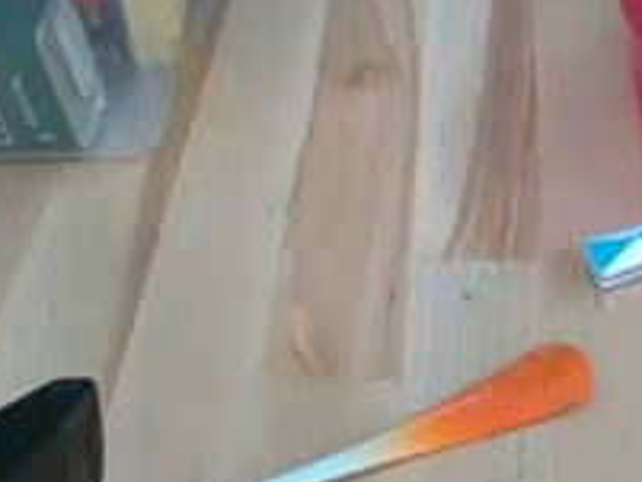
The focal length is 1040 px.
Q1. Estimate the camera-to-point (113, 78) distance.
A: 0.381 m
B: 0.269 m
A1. A: 0.381 m

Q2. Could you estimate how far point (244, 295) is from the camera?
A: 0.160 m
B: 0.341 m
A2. B: 0.341 m

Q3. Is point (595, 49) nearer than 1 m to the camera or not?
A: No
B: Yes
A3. B: Yes

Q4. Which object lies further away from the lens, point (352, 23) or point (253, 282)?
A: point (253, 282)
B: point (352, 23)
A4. B: point (352, 23)

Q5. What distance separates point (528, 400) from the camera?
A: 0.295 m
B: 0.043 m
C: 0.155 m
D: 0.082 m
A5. A: 0.295 m

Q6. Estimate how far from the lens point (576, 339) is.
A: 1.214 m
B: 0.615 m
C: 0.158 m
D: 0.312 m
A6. D: 0.312 m

